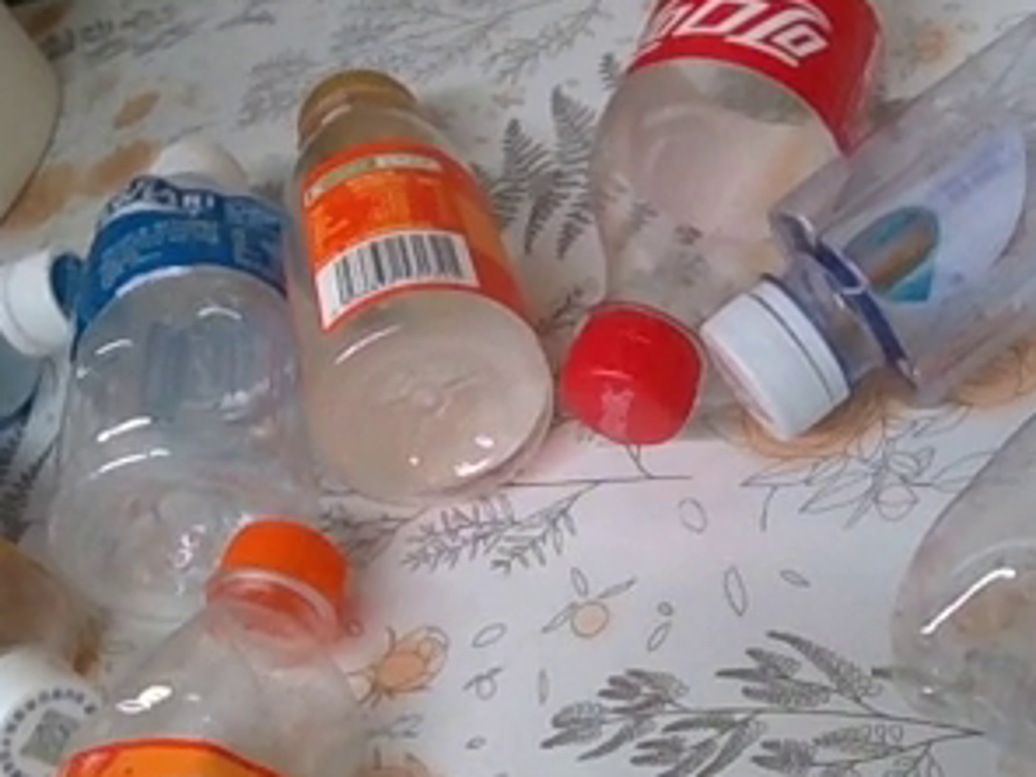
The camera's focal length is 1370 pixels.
Length of the white cap at (782, 365)?
A. 1.6 centimeters
B. 3.1 centimeters
C. 6.3 centimeters
D. 0.8 centimeters
Answer: B
Any idea how wide the white cap at (782, 365) is?
A. 2.1 centimeters
B. 4.2 centimeters
C. 0.5 centimeters
D. 1.1 centimeters
Answer: A
I'd like to know the distance between the white cap at (782, 365) and the red cap at (631, 372).
A. 3.3 centimeters
B. 1.6 centimeters
C. 6.9 centimeters
D. 14.6 centimeters
Answer: A
1.7 centimeters of clearance, enough for the red cap at (631, 372)?
A. Yes
B. No
Answer: B
